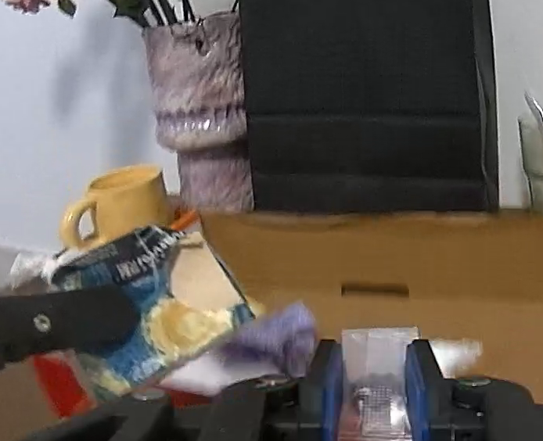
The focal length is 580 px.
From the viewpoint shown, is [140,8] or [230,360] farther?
[140,8]

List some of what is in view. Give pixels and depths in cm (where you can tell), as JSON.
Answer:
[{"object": "small clear plastic sachet", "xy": [376, 378]}, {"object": "box", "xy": [411, 253], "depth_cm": 45.5}]

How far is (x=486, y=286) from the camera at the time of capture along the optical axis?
43.8cm

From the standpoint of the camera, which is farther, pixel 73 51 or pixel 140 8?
pixel 73 51

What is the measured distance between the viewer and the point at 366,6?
0.52 metres

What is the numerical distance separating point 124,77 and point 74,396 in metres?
0.61

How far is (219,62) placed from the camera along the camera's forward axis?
25.10 inches

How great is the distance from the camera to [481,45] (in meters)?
0.49

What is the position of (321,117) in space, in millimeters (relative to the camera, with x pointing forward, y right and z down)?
(582, 49, -104)

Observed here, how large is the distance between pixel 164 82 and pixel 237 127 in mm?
100

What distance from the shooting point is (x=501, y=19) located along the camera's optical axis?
55.8cm

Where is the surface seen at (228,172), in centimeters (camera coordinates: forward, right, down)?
(69.3, -5.1, -5.7)

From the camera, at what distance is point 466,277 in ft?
1.45

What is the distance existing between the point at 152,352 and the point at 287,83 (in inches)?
17.17

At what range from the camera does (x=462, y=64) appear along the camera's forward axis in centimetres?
48.5

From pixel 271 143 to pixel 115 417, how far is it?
1.797ft

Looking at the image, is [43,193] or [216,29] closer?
[216,29]

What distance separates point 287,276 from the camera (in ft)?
1.69
